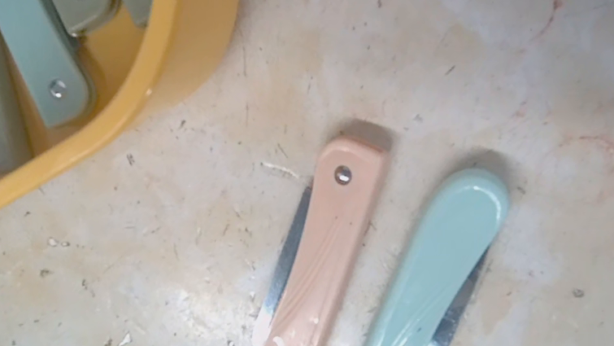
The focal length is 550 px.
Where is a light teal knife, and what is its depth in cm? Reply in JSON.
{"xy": [434, 278], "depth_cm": 17.5}
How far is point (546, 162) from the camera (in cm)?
16.6
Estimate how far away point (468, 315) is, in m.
0.183
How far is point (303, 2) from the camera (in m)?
0.175
